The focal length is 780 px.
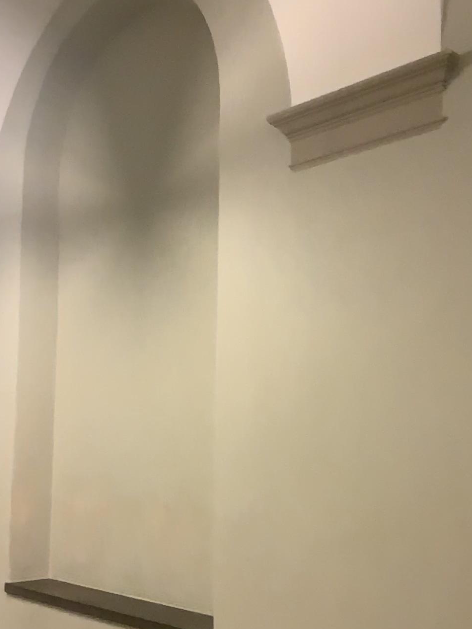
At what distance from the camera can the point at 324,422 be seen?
325cm

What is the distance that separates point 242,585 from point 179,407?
115cm

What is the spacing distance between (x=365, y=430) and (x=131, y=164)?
247 centimetres

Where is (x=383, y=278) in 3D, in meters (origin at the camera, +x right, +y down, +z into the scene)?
(0.59, -0.14, 3.13)

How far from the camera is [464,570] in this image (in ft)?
8.95

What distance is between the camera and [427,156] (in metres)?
3.05

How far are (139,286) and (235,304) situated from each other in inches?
43.7

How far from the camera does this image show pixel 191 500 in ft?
13.7

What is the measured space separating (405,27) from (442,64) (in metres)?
0.25

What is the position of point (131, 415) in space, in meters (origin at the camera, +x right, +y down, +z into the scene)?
(-0.61, 0.59, 4.57)

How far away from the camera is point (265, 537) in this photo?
134 inches

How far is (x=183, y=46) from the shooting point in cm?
459

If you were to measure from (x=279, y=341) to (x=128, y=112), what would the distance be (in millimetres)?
2161

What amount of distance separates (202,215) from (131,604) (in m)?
2.12

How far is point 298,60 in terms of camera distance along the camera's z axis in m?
3.57

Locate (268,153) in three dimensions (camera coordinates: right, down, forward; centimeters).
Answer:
(15, -75, 368)

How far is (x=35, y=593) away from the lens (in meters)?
4.63

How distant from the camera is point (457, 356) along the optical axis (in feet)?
9.39
